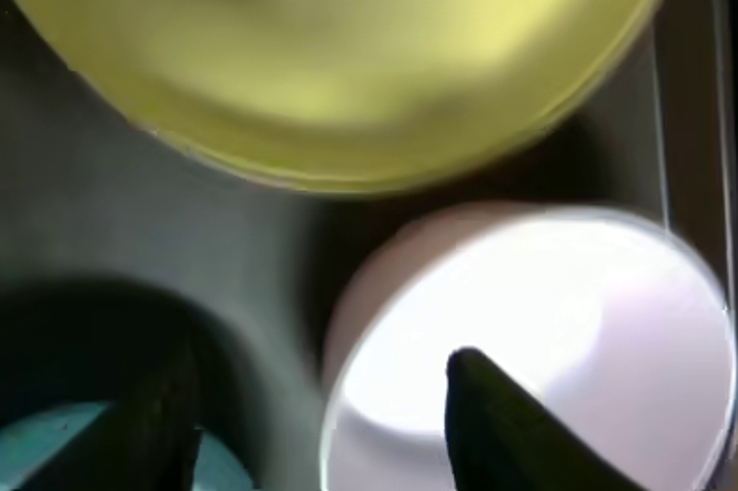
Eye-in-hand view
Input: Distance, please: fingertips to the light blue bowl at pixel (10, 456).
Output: It's 118 millimeters.
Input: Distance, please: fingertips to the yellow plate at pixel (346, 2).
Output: It's 106 millimeters.
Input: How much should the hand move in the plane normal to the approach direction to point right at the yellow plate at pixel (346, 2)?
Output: Shift 11 millimeters right and 40 millimeters up.
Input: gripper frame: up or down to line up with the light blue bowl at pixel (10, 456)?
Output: It's down.
